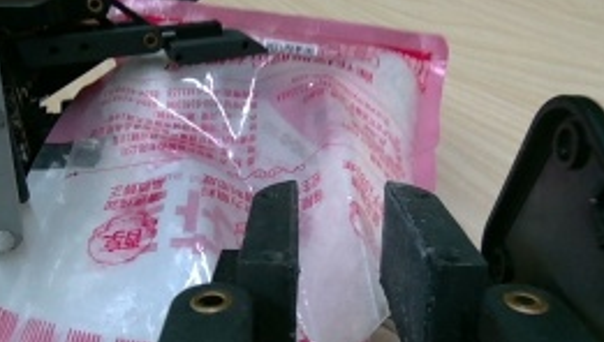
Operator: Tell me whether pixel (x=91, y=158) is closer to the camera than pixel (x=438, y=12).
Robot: Yep
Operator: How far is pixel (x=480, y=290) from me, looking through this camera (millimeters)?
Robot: 73
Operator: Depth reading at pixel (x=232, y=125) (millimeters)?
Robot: 195
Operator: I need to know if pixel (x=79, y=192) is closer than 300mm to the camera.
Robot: Yep
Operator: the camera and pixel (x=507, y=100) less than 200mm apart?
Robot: Nope
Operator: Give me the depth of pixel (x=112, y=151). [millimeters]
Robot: 176
